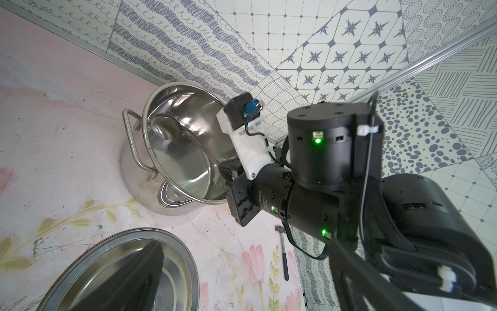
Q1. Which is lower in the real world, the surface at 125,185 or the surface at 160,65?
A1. It's the surface at 125,185.

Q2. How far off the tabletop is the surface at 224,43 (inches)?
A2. Its height is 8.4 inches.

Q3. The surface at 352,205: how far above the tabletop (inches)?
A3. It's 15.7 inches up.

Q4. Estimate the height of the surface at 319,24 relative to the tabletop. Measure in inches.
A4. Its height is 16.8 inches.

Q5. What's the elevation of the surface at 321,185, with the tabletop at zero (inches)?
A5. It's 15.3 inches up.

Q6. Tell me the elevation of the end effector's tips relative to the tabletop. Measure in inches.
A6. The tips are 14.3 inches up.

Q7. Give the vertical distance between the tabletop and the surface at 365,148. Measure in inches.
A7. It's 16.8 inches up.

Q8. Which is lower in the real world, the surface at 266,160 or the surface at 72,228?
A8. The surface at 72,228 is lower.

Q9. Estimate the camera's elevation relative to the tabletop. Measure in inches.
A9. It's 17.4 inches up.

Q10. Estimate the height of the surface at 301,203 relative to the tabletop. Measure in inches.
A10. It's 14.1 inches up.

